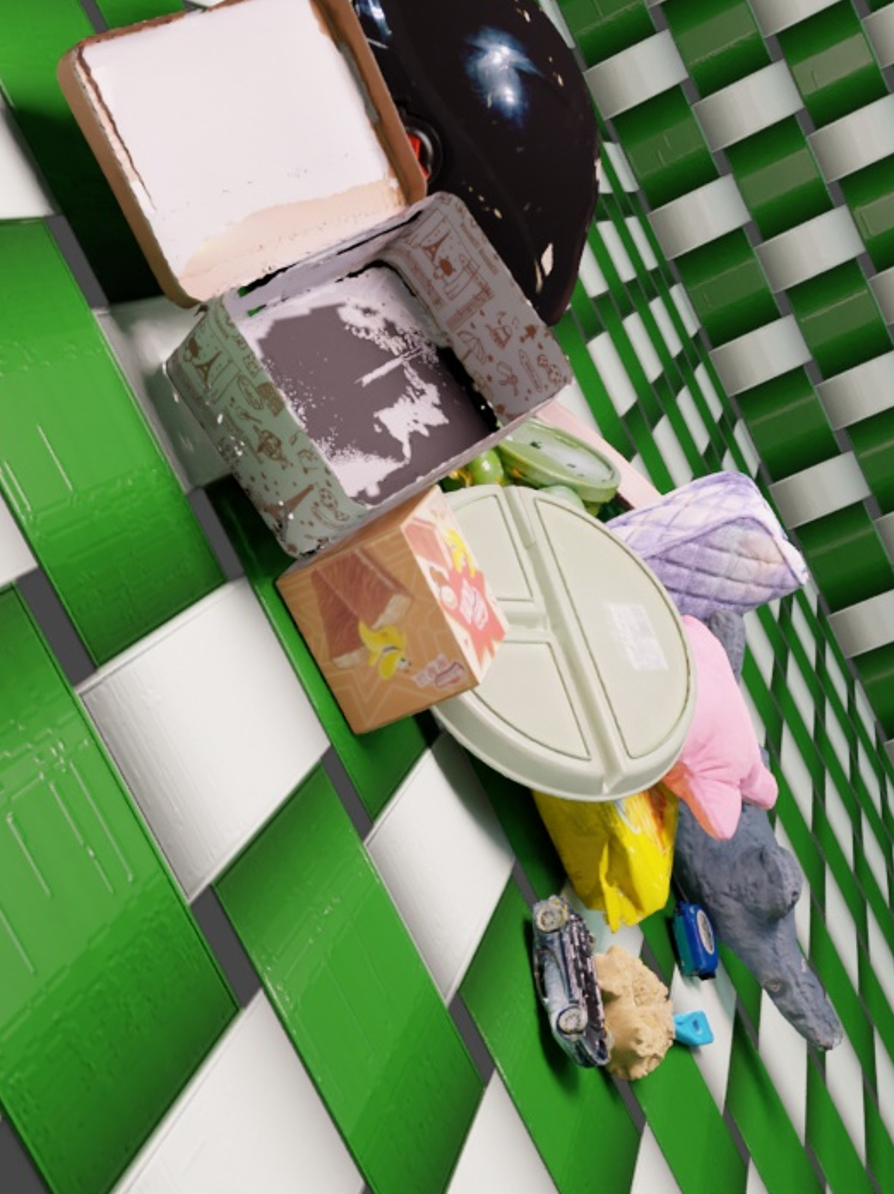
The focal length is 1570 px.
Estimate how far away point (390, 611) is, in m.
0.81
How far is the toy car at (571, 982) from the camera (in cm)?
92.5
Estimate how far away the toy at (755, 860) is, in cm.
127.5
